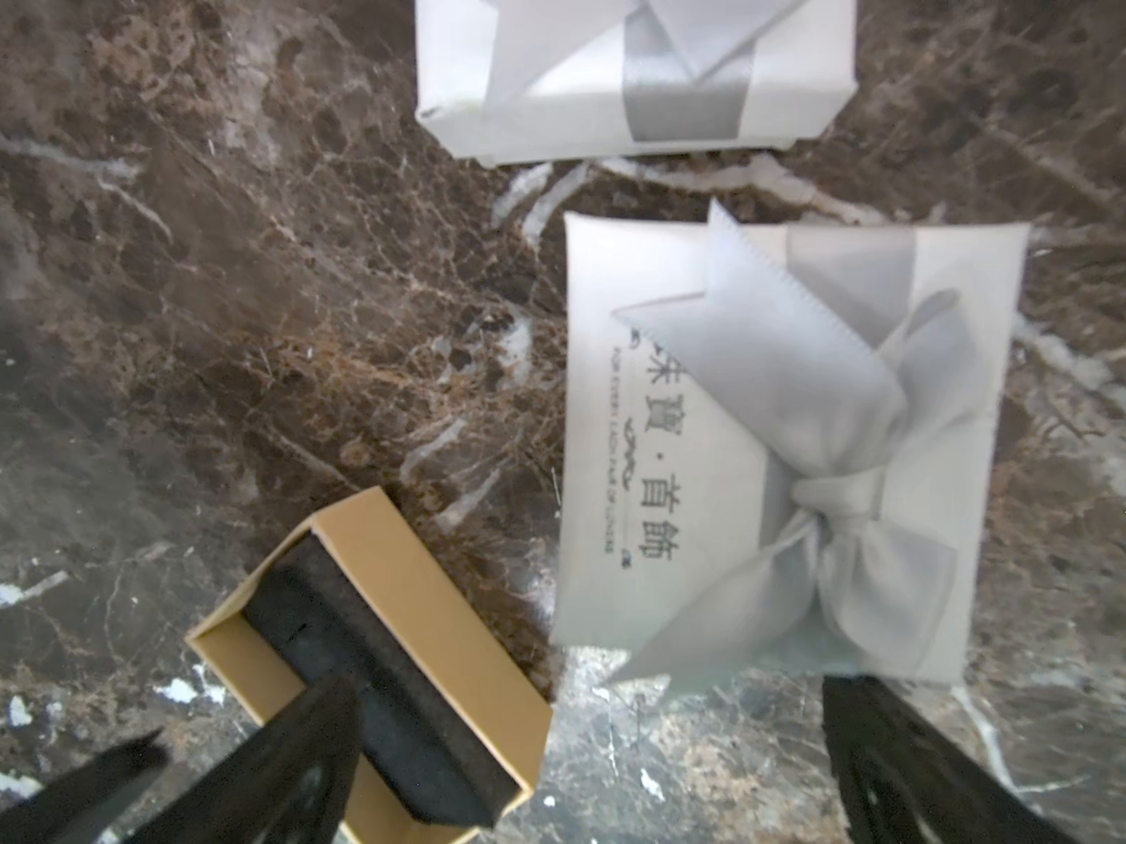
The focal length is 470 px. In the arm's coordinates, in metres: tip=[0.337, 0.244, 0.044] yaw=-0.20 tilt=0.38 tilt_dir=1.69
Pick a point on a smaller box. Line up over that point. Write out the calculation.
Smaller box: at (410, 596)
Going straight down, the gripper lands at: (606, 608)
Gap right in the picture: about -0.047 m
Gap up in the picture: about 0.008 m
Picture right, in the arm's axes = (cos(yaw), sin(yaw)) = (cos(-0.20), sin(-0.20)) = (0.980, -0.199)
Picture up, in the arm's axes = (-sin(yaw), cos(yaw)) = (0.199, 0.980)
Move = gap right * picture right + gap up * picture up = -0.047 * (0.980, -0.199) + 0.008 * (0.199, 0.980) = (-0.044, 0.017) m
Goal = tip + move = (0.337, 0.244) + (-0.044, 0.017) = (0.293, 0.261) m
Length of the move = sqrt((-0.044)^2 + 0.017^2) = 0.047 m
Lined up already (within 0.02 m)? 0.047 >= 0.02, so no
